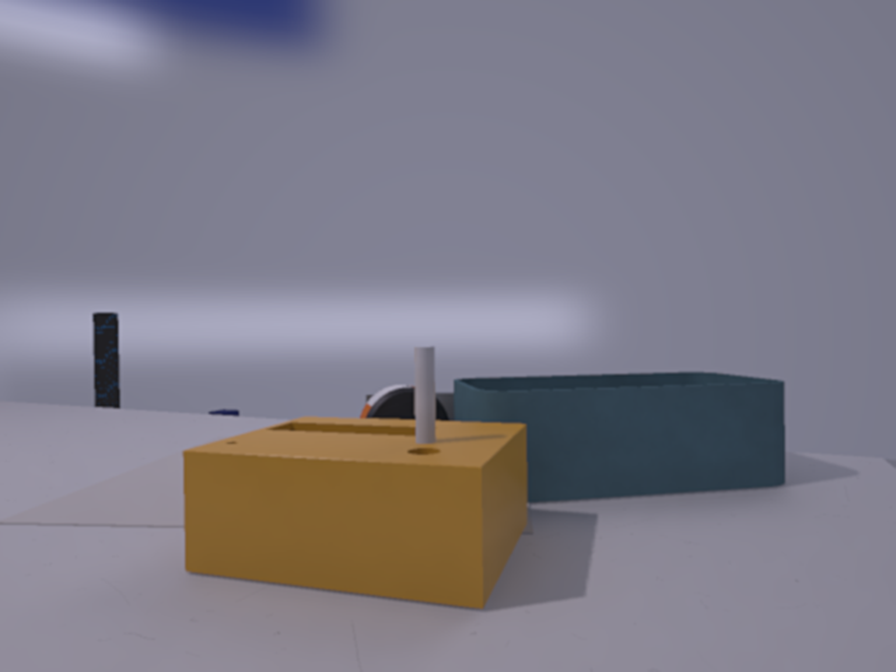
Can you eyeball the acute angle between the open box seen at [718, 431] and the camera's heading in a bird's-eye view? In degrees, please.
80 deg
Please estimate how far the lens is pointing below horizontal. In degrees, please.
1 deg
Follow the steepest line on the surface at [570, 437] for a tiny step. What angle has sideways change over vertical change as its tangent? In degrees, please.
0 deg
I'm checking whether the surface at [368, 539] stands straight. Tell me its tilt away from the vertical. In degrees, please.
0 deg
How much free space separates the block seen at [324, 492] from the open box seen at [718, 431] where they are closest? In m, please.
0.04m
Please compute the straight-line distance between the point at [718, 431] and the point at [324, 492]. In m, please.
0.35m
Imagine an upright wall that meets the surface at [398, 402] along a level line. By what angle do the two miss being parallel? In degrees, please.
1 deg
